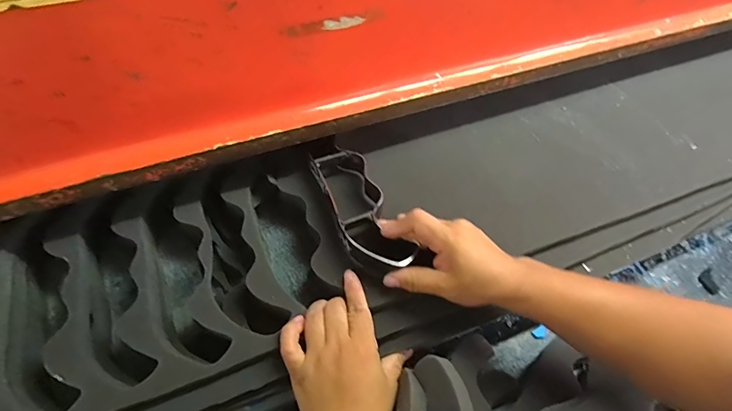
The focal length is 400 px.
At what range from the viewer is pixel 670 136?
0.555 m

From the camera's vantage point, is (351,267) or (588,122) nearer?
(351,267)

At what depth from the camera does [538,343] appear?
46.4 cm

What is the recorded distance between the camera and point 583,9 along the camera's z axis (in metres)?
0.520

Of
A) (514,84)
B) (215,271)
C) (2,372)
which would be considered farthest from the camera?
(514,84)

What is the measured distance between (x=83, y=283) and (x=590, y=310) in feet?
1.569

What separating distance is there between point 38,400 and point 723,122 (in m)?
0.875

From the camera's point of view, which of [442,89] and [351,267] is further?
[442,89]

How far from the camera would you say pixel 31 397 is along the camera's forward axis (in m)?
0.337

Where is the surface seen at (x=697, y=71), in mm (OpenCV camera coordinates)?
(508, -204, 618)

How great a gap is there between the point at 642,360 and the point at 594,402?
0.210ft

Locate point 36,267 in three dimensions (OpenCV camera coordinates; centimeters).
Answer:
(-34.5, 6.5, 41.5)

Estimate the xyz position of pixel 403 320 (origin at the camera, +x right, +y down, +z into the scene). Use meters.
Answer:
(0.038, 0.115, 0.391)

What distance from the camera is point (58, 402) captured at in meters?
0.352

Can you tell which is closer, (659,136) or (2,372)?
(2,372)

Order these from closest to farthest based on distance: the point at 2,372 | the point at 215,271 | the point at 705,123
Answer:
the point at 2,372
the point at 215,271
the point at 705,123

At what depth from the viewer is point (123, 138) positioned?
36.1 centimetres

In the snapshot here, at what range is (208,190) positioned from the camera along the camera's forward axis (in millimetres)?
462

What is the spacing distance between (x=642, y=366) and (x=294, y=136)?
15.16 inches

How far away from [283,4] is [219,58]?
7.3 centimetres

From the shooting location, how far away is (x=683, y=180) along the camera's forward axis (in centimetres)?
52.3

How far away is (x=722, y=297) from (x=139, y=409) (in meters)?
0.686

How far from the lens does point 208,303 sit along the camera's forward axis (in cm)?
37.2
